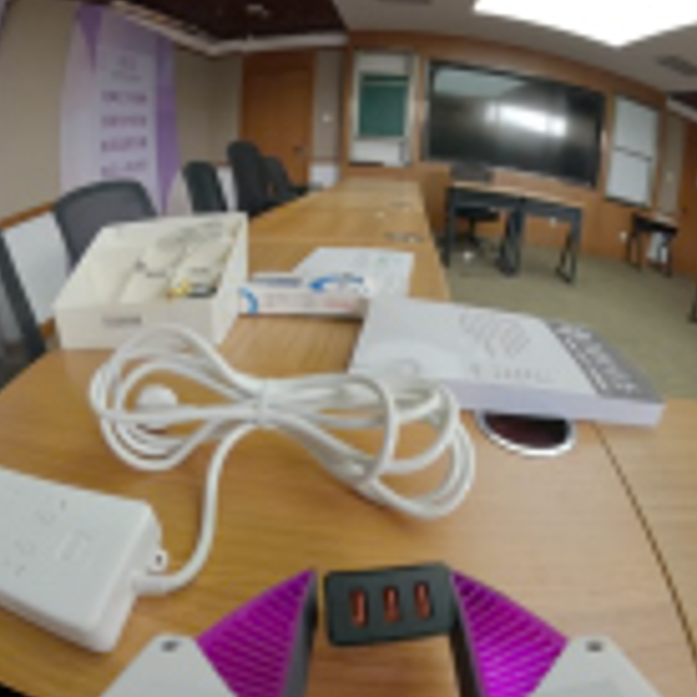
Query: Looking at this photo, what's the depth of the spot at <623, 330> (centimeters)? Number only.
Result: 269.5
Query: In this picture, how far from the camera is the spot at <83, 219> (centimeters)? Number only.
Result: 110.0
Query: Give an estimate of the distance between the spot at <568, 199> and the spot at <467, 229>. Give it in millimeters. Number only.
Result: 1679
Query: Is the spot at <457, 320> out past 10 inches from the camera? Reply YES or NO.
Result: YES.
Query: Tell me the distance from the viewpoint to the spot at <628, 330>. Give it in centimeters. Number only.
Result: 272.9
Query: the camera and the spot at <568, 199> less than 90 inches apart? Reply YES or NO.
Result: NO.
